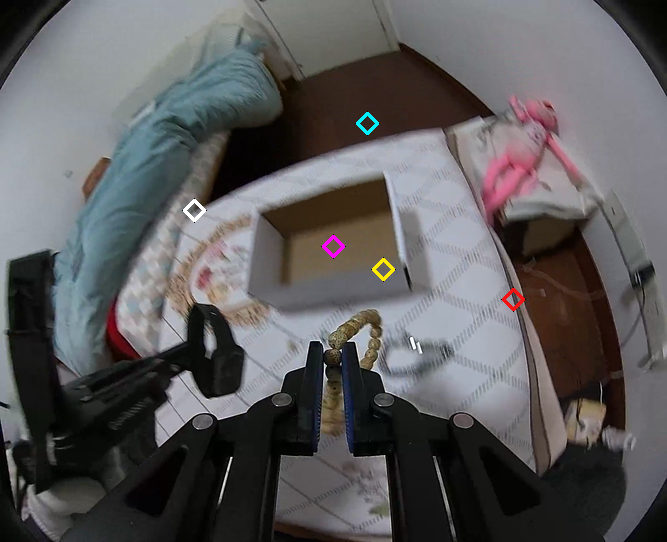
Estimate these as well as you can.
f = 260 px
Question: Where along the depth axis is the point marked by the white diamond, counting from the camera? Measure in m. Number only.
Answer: 0.611

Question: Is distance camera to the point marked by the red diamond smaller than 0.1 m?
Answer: No.

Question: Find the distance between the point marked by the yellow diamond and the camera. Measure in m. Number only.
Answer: 0.235

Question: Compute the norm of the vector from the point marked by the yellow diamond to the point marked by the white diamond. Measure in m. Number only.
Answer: 0.594

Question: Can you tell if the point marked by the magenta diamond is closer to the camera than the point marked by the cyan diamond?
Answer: Yes.

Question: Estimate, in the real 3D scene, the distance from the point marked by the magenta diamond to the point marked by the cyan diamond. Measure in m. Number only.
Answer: 1.083

